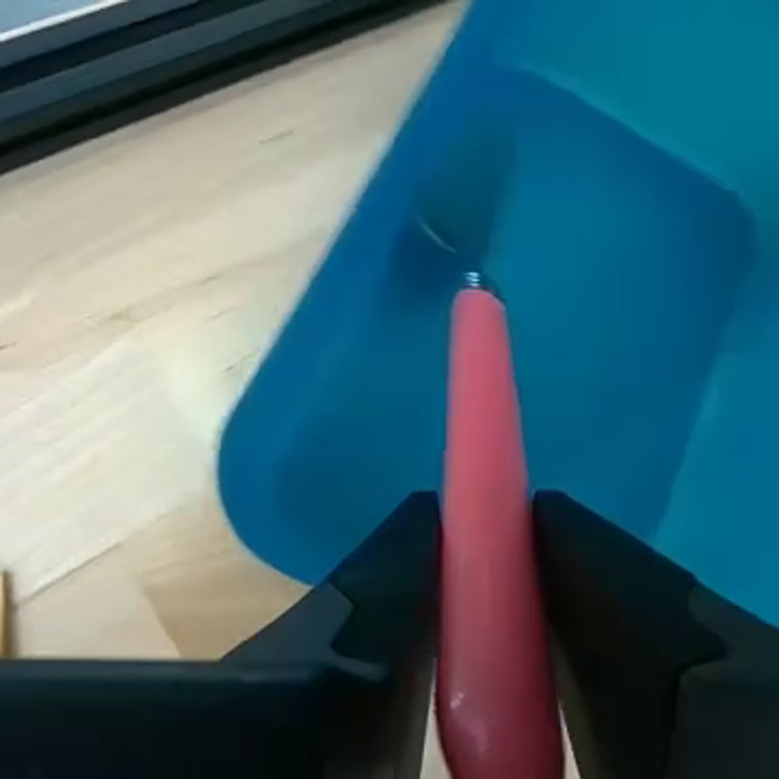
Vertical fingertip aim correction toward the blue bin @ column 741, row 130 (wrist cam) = up
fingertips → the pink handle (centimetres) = 4
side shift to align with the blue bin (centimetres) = right by 9
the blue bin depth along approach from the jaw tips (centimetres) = 14
